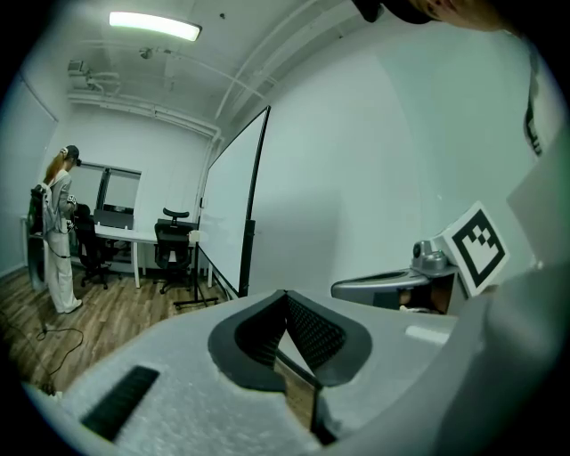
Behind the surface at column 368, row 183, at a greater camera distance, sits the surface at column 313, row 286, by 172 mm.
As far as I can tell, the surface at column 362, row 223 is 637 mm from the camera.
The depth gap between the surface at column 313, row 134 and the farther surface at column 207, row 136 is 1361 mm.
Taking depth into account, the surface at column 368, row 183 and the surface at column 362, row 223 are 222 mm apart.
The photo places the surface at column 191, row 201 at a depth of 2234 mm.
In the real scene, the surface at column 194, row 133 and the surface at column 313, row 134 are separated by 2693 mm, point to point.
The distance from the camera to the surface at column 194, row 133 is 2138 mm.
